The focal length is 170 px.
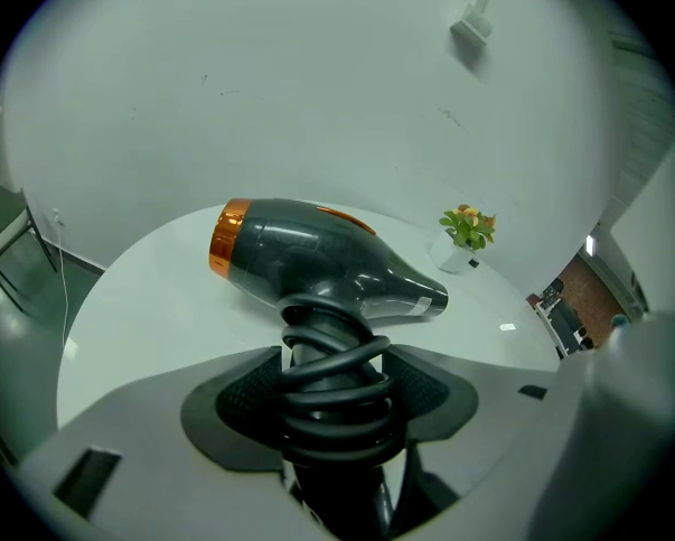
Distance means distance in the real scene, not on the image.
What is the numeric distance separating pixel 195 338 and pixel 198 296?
0.040 m

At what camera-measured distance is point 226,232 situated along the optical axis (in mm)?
101

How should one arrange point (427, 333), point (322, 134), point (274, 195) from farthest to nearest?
point (274, 195) > point (322, 134) > point (427, 333)

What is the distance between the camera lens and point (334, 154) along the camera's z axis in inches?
13.56

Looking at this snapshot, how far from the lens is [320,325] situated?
0.101 meters

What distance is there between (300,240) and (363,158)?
1.189 feet

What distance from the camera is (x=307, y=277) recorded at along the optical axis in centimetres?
10.8

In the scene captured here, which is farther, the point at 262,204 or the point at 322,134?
the point at 322,134

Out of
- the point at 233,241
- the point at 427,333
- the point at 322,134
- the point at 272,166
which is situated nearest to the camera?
the point at 233,241

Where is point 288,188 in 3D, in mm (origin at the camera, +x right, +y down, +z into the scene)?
(-124, -207, 392)

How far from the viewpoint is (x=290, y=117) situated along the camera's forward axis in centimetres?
27.9

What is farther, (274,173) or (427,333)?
(274,173)

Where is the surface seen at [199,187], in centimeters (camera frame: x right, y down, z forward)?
(-37.3, -22.4, 35.3)

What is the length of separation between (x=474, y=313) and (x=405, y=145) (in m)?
0.404

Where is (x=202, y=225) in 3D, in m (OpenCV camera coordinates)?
(-0.176, -0.058, 0.181)

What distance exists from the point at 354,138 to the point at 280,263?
0.374 metres

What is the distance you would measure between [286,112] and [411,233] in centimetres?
41.9

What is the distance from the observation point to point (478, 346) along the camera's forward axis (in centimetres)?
21.6

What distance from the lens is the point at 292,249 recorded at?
105 mm

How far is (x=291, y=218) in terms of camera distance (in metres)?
0.108

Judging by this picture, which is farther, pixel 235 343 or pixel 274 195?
pixel 274 195

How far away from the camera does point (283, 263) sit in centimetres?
10.5
